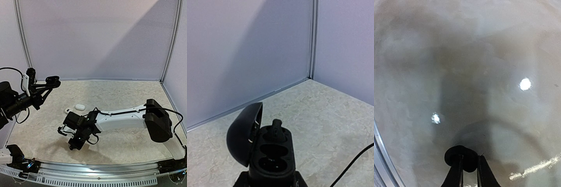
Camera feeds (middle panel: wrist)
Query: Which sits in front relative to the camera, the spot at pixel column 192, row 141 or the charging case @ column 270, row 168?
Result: The charging case @ column 270, row 168
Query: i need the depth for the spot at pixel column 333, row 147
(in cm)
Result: 54.2 centimetres
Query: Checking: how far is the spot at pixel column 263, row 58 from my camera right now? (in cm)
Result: 77.1 centimetres
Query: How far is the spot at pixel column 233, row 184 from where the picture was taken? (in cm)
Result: 40.9 centimetres
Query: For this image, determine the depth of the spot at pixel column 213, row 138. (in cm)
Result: 56.3 centimetres
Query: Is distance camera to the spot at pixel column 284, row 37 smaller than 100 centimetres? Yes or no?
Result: Yes
